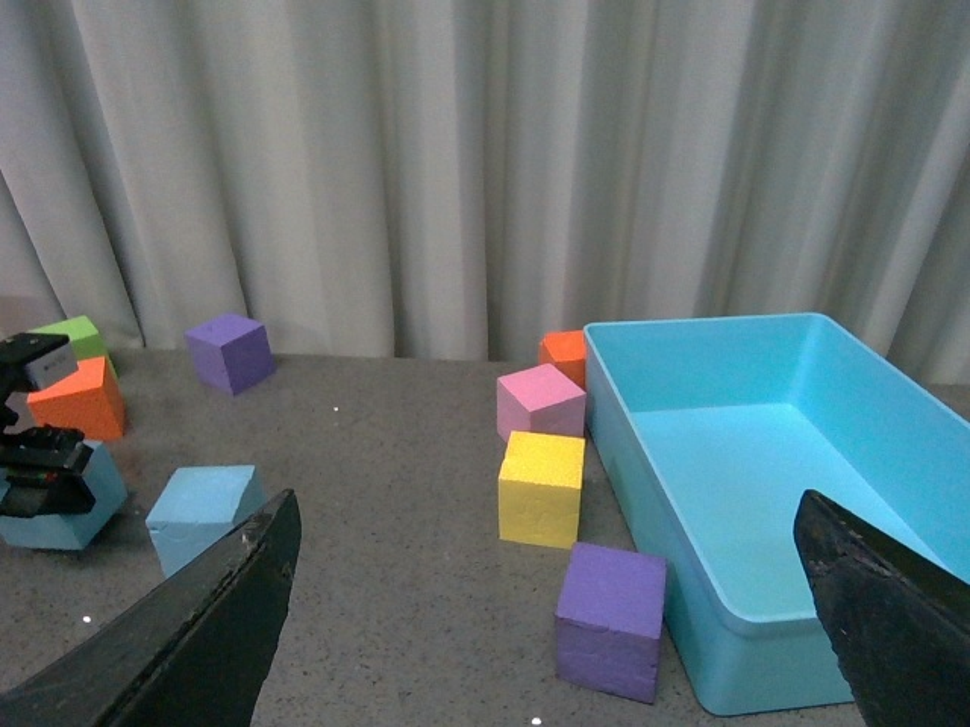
Report the distance the blue block at 206,500 lies ahead of the fingertips along the gripper's heading. about 237 millimeters
Relative to the gripper, how far over to the left or right is the blue block at 206,500? left by 201 millimeters
